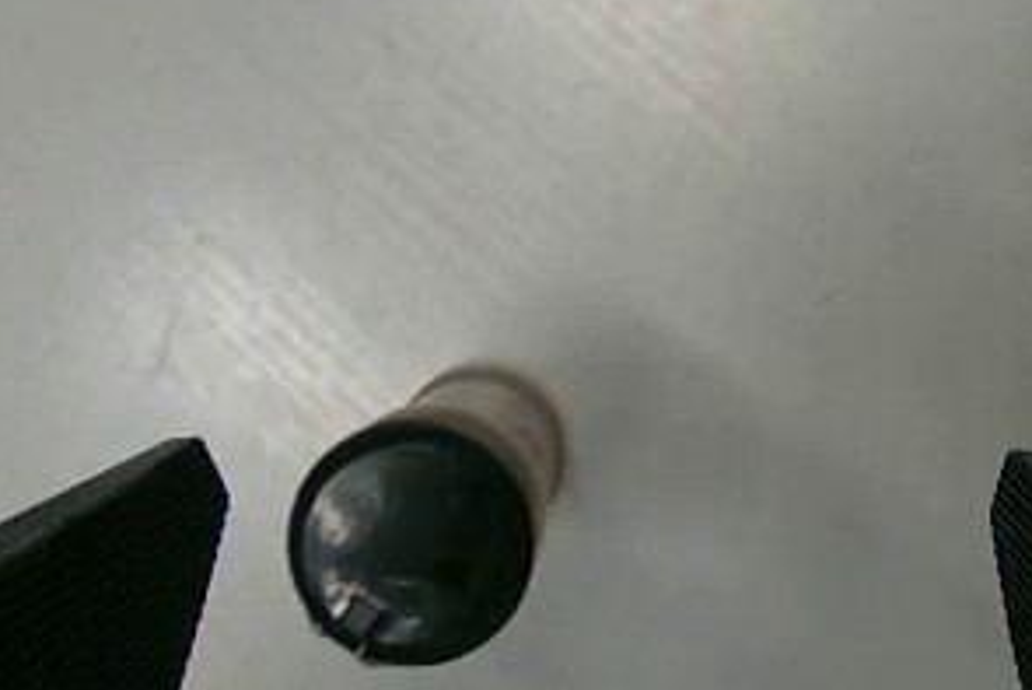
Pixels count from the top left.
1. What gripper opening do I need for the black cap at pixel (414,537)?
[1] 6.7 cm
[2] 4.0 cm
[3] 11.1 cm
[2] 4.0 cm
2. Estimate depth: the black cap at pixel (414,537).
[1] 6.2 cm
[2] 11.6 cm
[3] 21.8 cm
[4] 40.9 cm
[3] 21.8 cm
